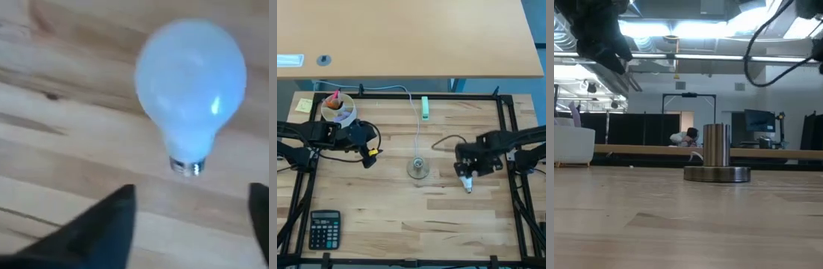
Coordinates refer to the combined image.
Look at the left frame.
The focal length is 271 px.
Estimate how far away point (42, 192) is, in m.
0.256
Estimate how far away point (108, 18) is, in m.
0.165
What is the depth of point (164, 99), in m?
0.138
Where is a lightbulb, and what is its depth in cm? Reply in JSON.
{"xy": [190, 79], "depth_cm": 13.1}
